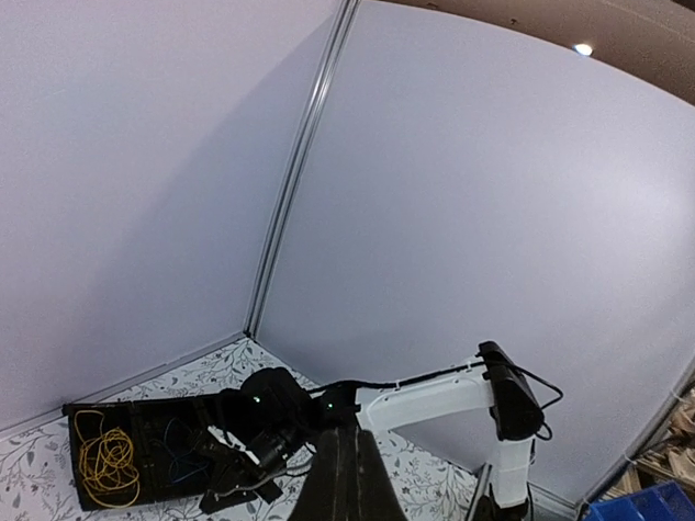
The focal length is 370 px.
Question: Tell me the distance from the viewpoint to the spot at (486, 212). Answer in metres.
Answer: 0.719 m.

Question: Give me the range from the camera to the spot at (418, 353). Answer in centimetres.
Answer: 83.4 cm.

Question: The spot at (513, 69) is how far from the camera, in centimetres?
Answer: 64.1 cm.

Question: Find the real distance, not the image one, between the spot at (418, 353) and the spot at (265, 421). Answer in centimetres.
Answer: 45.8 cm.

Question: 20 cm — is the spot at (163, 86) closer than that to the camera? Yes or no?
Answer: No.

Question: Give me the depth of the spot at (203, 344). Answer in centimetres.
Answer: 90.2 cm.

